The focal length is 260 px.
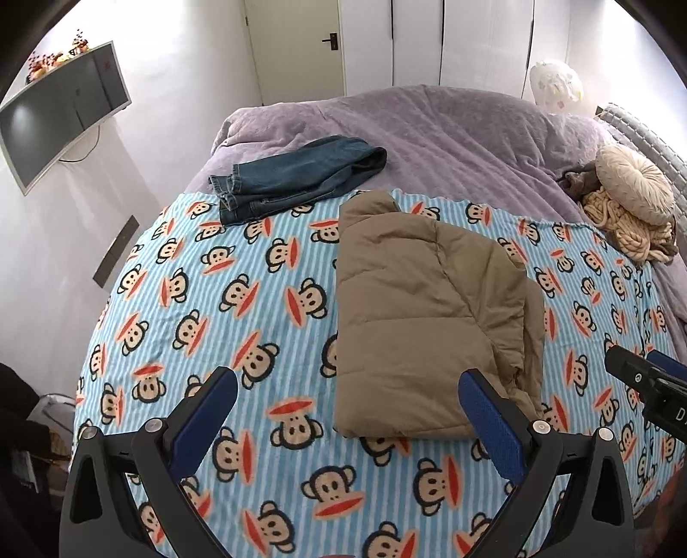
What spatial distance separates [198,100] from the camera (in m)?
1.292

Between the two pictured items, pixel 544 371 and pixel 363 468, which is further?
pixel 544 371

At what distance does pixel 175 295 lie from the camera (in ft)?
1.422

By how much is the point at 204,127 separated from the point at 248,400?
2.001 m

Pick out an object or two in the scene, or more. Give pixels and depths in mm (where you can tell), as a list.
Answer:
- bed (451, 128): 779 mm
- wall-mounted TV (64, 112)
- door (296, 47)

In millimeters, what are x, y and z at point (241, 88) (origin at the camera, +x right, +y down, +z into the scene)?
(-950, -1875, 1773)

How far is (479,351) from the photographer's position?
0.857ft

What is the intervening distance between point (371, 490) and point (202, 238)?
564mm

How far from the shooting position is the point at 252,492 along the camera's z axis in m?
0.261

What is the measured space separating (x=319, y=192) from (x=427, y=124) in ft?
1.858

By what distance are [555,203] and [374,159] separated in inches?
22.34

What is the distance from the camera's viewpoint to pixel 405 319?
0.291m

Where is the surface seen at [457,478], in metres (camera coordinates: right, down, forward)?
(0.149, 0.247, 0.263)

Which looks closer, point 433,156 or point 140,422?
point 140,422

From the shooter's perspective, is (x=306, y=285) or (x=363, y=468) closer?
(x=363, y=468)

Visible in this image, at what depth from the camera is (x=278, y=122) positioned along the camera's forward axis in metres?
0.751

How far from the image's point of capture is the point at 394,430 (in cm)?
24.3

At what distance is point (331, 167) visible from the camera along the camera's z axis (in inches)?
23.88
